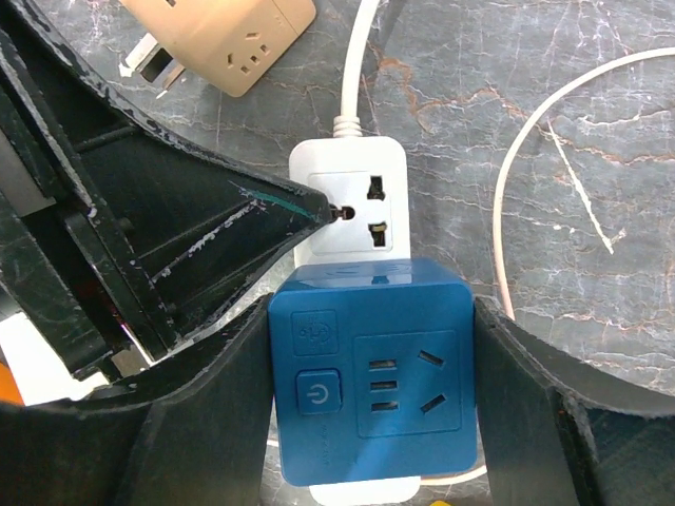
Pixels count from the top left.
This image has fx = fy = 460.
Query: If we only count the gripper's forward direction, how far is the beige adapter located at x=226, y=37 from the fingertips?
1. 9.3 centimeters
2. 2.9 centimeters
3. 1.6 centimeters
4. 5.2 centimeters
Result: 1
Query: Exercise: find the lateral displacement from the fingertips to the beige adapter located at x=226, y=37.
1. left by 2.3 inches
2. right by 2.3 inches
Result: 1
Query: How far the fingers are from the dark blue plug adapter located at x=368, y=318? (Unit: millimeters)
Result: 20 millimeters.
